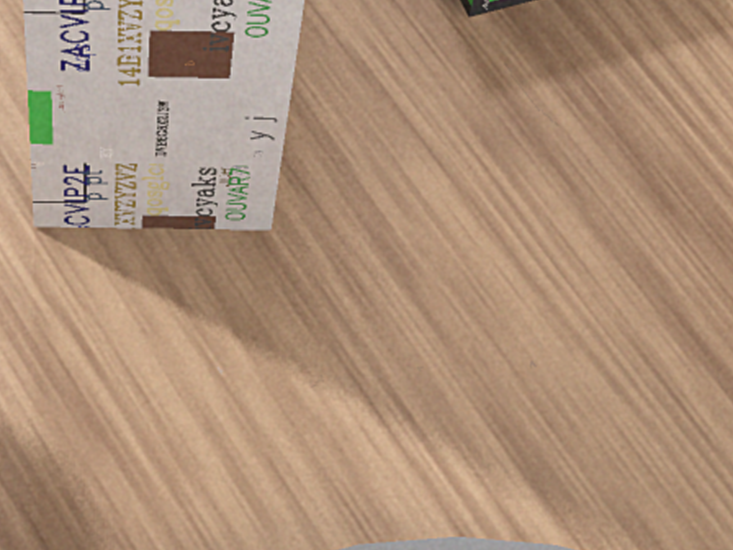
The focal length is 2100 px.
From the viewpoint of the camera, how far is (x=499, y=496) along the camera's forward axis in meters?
0.44

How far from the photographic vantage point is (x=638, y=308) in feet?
1.52

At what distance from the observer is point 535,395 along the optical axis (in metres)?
0.45

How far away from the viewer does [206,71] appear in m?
0.41

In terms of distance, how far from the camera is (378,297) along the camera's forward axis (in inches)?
18.04

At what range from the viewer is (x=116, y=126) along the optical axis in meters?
0.42

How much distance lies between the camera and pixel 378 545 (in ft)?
1.35
